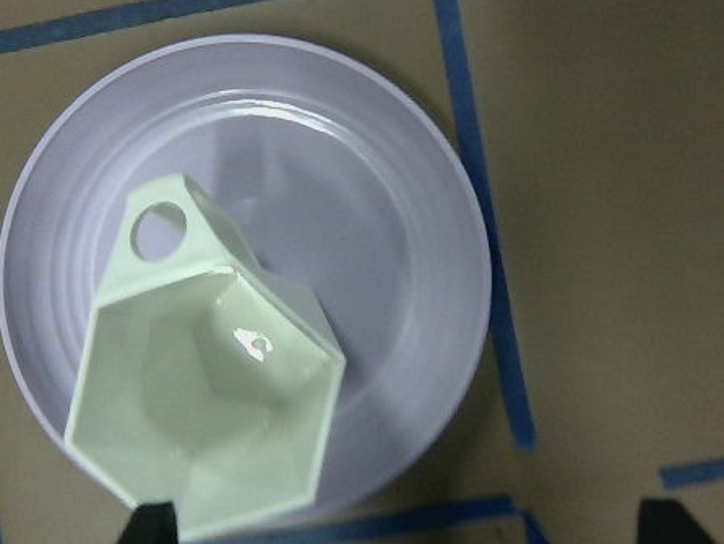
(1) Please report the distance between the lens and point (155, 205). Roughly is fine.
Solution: Approximately 25 centimeters.
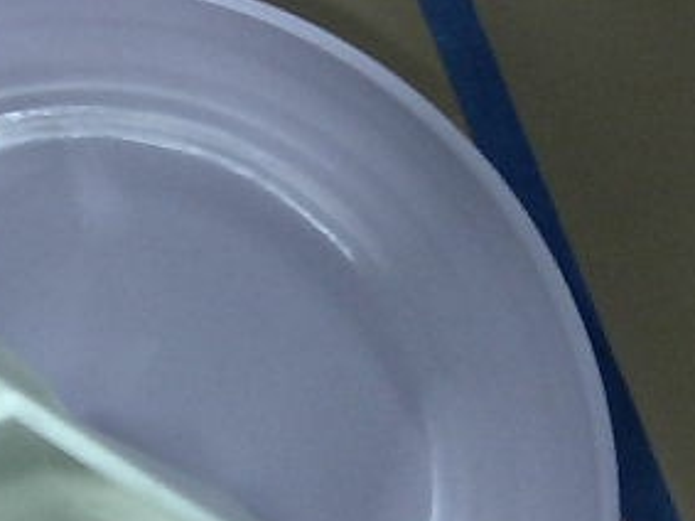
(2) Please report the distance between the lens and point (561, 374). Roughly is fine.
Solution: Approximately 21 centimeters.
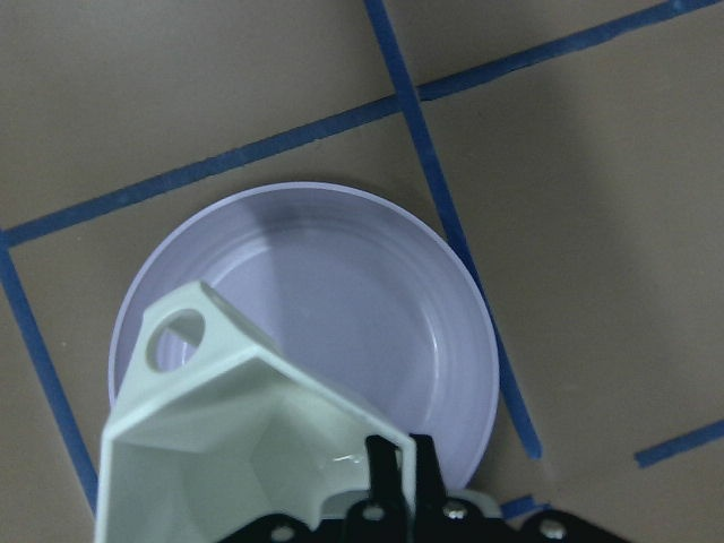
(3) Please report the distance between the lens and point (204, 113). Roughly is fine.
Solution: Approximately 28 centimeters.
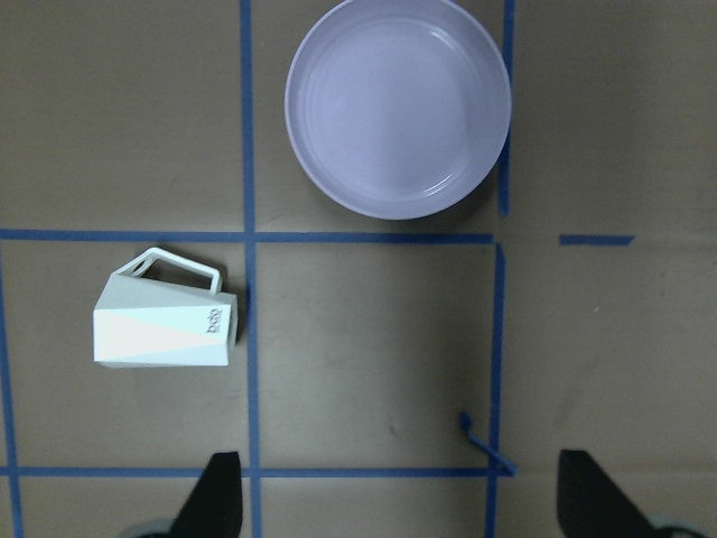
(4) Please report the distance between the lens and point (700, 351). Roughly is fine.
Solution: Approximately 52 centimeters.
